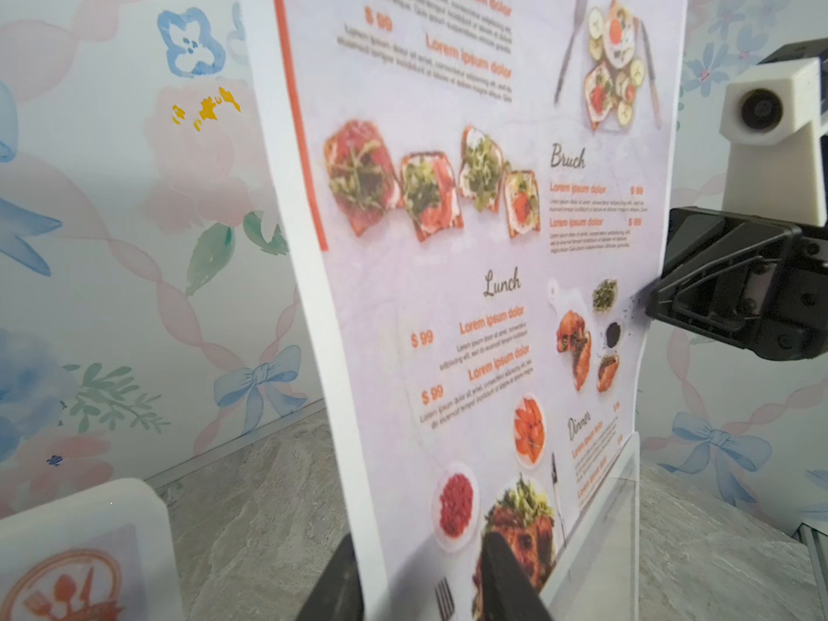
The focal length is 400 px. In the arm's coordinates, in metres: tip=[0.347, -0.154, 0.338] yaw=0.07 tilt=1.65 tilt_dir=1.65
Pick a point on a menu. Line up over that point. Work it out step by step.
Menu: pixel (465, 92)
Going straight down, the gripper lands at: (424, 546)
Error right in the image ≈ -0.006 m, after correcting for the viewing angle (in raw pixels, the point is right of the landing spot)
Error up in the image ≈ 0.050 m
Image right, in the arm's axes = (cos(yaw), sin(yaw)) = (cos(0.07), sin(0.07)) = (0.998, 0.070)
Image up, in the arm's axes = (-sin(yaw), cos(yaw)) = (-0.070, 0.998)
Move = error right × image right + error up × image up = -0.006 × (0.998, 0.070) + 0.050 × (-0.070, 0.998) = (-0.009, 0.049) m
Goal = tip + move = (0.347, -0.154) + (-0.009, 0.049) = (0.338, -0.105) m
Length of the move = √((-0.009)² + 0.049²) = 0.050 m
Lined up already (within 0.02 m)? 0.050 ≥ 0.02, so no
